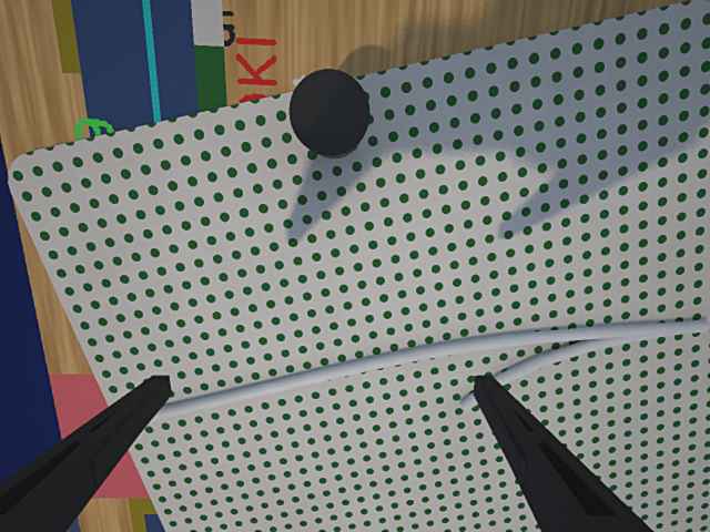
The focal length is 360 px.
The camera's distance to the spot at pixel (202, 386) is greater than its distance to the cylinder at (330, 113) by 2.8 inches.
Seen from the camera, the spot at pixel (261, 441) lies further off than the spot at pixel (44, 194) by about 1.5 inches.
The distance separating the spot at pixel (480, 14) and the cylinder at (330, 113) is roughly 3.5 inches.
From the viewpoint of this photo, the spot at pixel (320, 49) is 6.1 inches away.
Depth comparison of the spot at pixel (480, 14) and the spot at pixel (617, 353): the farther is the spot at pixel (617, 353).
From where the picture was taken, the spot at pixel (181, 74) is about 6.2 inches away.
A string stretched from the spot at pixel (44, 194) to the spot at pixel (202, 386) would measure 4.6 inches.
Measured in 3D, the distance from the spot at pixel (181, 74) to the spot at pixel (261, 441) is 7.4 inches.
